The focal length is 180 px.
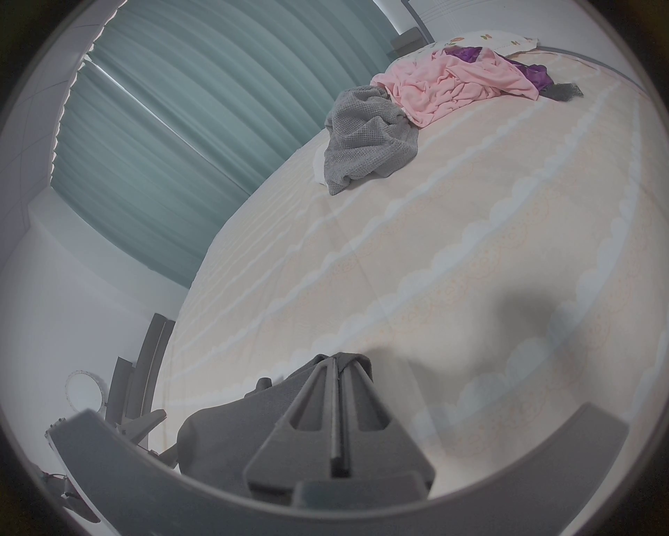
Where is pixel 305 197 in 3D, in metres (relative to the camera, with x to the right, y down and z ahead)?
(-0.056, -0.139, 0.337)

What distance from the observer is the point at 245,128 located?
102.4cm

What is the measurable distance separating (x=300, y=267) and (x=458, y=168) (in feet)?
0.654

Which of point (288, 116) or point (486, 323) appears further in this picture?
point (288, 116)

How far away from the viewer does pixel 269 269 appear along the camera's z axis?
0.877 feet

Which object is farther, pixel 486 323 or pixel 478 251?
pixel 478 251

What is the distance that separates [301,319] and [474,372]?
0.464 feet

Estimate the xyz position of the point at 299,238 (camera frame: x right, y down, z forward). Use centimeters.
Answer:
(-5.1, -4.3, 25.7)

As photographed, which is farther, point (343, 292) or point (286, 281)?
point (286, 281)

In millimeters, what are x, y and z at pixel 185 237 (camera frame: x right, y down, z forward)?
(-1586, -328, 1576)

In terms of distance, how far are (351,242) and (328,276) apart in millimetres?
41

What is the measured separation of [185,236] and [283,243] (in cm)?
198.7

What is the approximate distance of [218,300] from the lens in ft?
1.187

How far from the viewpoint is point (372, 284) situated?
139mm

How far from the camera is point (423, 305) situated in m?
0.106

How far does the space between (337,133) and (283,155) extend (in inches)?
50.49

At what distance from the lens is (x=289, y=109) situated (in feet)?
3.279

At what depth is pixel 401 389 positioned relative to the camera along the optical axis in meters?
0.088

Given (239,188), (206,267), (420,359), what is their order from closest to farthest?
(420,359) < (206,267) < (239,188)

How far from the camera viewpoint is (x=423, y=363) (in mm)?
89

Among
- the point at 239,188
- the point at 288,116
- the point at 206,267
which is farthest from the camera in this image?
the point at 239,188

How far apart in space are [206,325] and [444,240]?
1.491 ft

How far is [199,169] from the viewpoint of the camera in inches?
45.47
